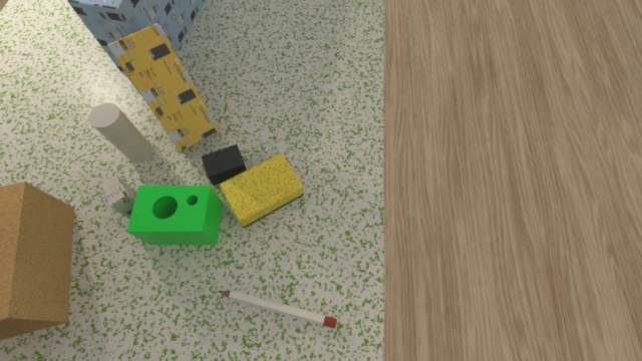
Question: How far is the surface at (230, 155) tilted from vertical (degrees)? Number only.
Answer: 90

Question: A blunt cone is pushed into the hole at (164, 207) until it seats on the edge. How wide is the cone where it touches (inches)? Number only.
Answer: 1.1

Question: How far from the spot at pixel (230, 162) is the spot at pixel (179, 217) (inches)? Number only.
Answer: 3.7

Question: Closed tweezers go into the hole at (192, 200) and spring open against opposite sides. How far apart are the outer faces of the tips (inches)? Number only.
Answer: 0.5

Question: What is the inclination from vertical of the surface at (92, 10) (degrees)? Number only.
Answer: 1

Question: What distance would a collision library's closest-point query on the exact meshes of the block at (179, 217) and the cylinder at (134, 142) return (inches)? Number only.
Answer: 2.8

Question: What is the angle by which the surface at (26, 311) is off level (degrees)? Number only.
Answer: 90

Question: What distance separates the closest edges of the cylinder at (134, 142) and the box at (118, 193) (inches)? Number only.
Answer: 1.8

